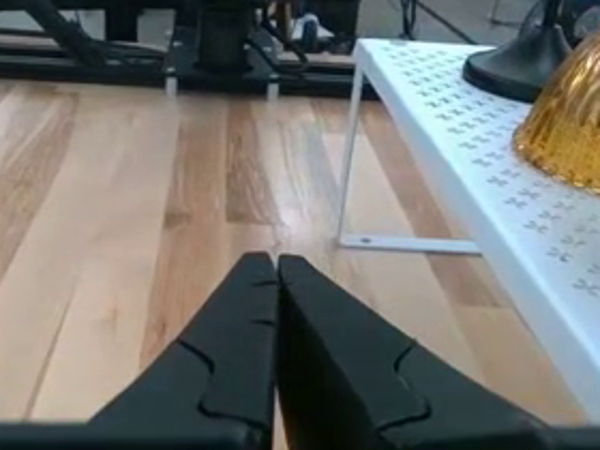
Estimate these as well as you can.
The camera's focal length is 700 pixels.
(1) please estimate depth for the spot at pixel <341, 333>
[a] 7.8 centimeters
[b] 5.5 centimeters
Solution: a
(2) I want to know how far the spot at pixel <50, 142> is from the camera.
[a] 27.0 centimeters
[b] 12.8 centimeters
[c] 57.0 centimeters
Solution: c
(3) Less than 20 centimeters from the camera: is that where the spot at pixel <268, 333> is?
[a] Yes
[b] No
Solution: a
